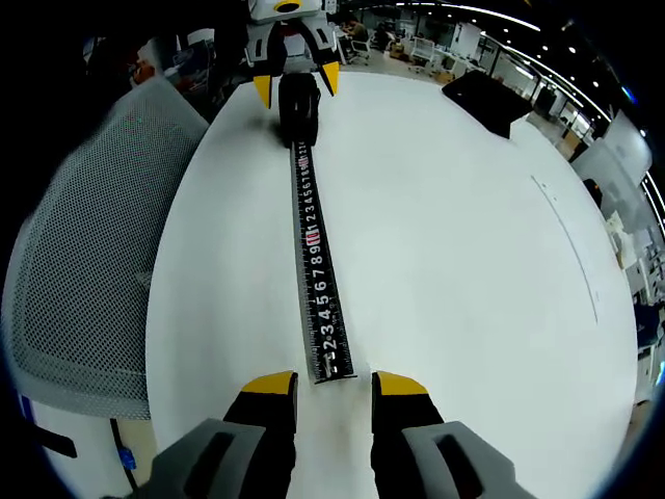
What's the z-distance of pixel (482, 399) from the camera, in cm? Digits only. 12.4
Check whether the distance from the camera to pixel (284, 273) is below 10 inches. Yep.
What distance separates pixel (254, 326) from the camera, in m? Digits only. 0.148
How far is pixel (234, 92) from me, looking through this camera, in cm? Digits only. 36.4
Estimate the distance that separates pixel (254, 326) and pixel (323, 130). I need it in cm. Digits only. 25.5
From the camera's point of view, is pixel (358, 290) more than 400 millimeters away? Nope.
